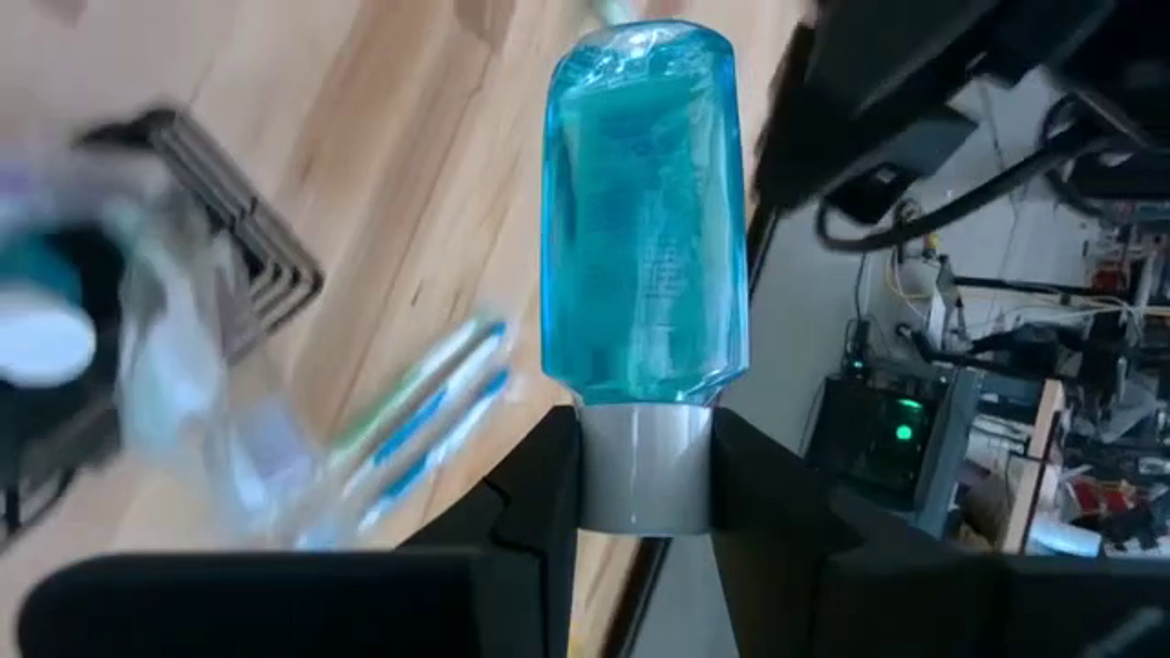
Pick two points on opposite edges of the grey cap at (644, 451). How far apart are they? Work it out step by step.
Real size ≈ 1.9 cm
Edges: (644, 404), (644, 534)
Apparent size = 534 − 404 = 130 px
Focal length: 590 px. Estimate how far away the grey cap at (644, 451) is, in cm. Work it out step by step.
Depth = focal length × real size ÷ apparent size = 590 × 1.9 ÷ 130 = 8.6 cm
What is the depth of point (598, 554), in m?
0.513
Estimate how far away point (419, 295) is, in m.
0.353
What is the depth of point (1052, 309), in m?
3.206
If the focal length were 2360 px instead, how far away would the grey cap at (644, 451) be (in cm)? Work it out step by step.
Depth = focal length × real size ÷ apparent size = 2360 × 1.9 ÷ 130 = 34.5 cm
